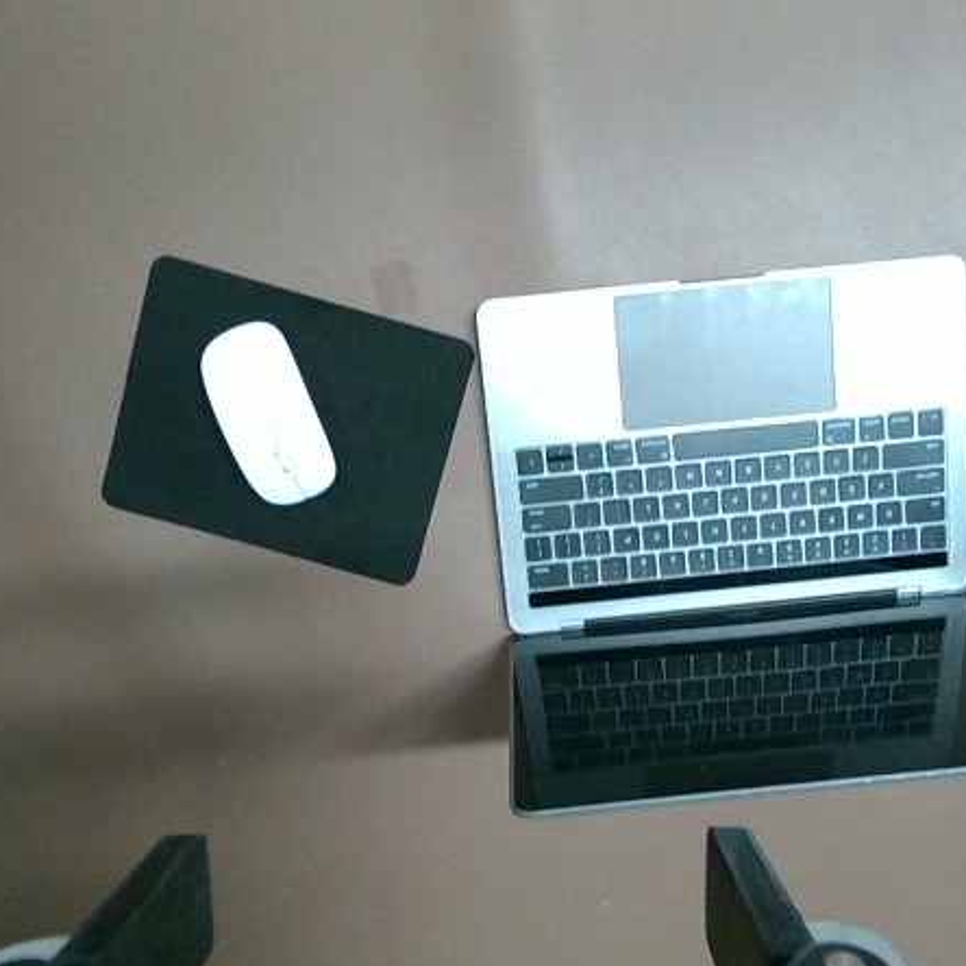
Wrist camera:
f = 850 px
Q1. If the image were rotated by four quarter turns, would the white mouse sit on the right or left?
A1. left

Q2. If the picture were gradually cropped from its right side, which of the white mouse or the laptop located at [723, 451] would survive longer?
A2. the white mouse

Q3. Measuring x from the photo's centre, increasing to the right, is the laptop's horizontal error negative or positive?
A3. positive

